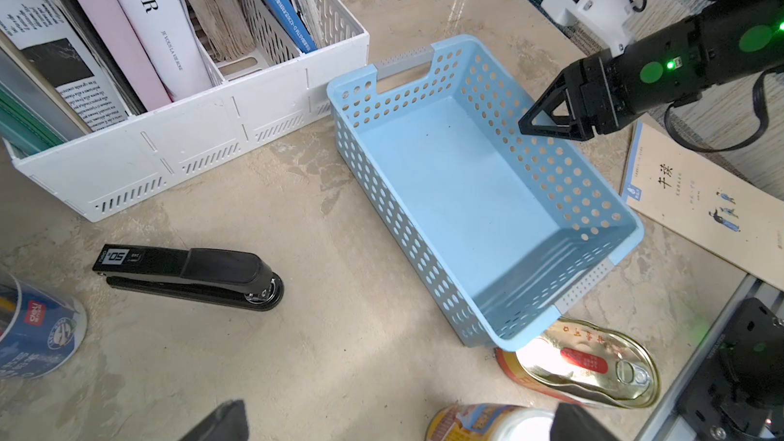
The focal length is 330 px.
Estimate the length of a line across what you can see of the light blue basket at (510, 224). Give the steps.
Actual size ≈ 29.5 cm
Opposite edges: (367, 66), (572, 304)
Size in the image = √((572 - 367)² + (304 - 66)²) = 314 px
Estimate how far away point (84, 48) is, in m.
0.270
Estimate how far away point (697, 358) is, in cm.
37.3
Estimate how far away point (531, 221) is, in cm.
41.0
